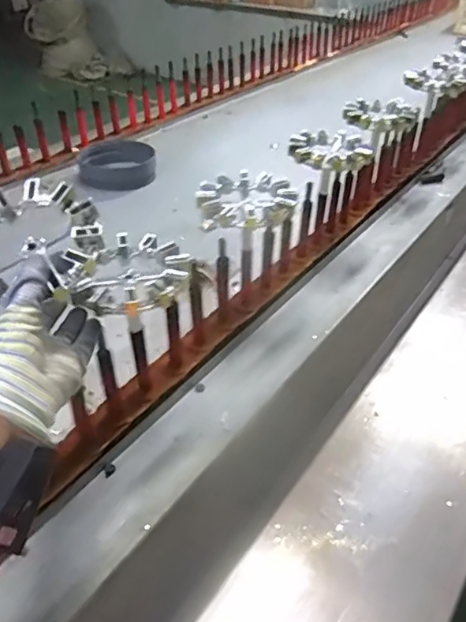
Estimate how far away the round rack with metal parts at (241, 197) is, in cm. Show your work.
Edge pixels: (195, 201), (298, 199)
True size ~ 13.4 cm
Apparent size = sqrt((298 - 195)**2 + (201 - 199)**2) = 103 px
Focal length ~ 550 px
Depth = focal length * true size / apparent size = 550 * 13.4 / 103 = 71.6 cm
